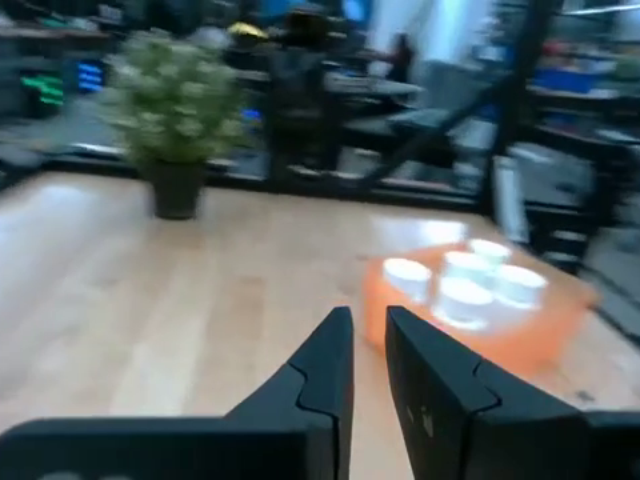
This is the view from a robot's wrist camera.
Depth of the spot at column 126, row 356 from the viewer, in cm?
31.1 cm
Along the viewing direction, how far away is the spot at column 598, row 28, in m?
2.746 m
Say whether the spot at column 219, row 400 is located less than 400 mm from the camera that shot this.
yes
